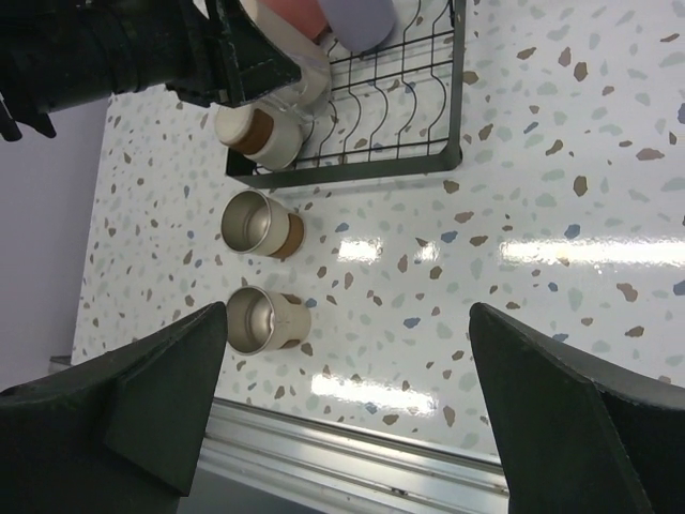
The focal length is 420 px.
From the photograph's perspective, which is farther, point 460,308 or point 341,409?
point 341,409

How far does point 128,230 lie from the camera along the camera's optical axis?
726 mm

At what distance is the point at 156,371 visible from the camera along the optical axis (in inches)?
3.76

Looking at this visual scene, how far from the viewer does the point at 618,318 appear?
0.38 metres

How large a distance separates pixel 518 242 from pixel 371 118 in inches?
9.35

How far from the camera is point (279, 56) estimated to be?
36.0 cm

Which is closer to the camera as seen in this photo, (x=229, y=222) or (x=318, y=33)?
(x=229, y=222)

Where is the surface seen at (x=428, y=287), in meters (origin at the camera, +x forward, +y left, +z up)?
(0.464, -0.085, -0.026)

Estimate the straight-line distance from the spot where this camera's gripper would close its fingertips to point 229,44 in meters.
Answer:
0.26

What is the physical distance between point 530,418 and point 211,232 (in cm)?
59.5

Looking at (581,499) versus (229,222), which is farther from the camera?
(229,222)

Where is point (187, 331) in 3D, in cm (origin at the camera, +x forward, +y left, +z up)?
(11.4, 4.4, -1.8)

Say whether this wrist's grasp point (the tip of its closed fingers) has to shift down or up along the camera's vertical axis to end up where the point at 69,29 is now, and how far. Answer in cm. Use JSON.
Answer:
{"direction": "up", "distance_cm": 15.9}

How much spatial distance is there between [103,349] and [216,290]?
0.28 metres

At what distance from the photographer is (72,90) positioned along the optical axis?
10.29 inches

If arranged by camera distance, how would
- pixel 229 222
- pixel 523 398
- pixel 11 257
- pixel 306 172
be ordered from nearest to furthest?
pixel 523 398, pixel 306 172, pixel 229 222, pixel 11 257

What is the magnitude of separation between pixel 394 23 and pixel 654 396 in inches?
21.13

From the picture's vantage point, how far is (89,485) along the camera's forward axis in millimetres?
72

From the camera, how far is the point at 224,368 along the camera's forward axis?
58.5 centimetres

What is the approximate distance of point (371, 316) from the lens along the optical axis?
0.49m

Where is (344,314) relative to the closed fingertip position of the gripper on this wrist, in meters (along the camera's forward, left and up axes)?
(0.359, 0.007, -0.043)

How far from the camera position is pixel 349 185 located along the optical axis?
1.738 feet

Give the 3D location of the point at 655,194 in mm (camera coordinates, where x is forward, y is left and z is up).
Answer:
(377, -276, 63)

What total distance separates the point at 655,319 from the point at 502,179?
191mm

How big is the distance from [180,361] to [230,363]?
50.0cm

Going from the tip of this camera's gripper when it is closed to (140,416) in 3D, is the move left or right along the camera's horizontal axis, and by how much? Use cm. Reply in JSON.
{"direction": "left", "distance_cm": 4.3}

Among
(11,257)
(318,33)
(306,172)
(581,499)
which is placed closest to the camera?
(581,499)
